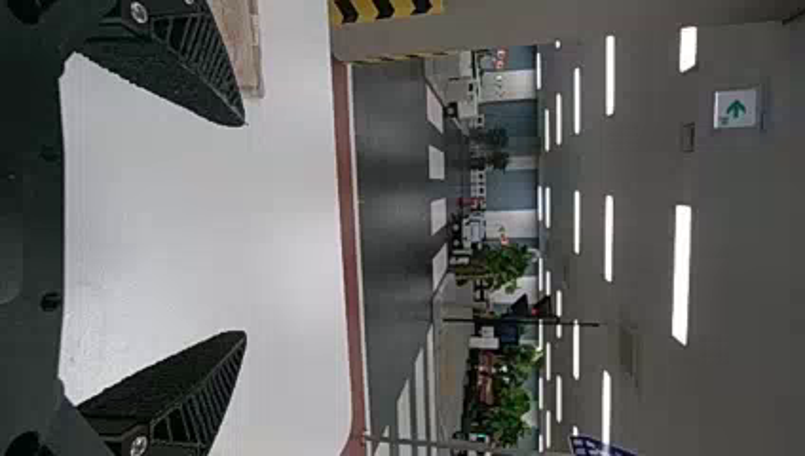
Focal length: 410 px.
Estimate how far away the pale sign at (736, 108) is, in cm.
255.7
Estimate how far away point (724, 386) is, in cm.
311.2
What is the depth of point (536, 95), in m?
11.247
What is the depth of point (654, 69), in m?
4.352
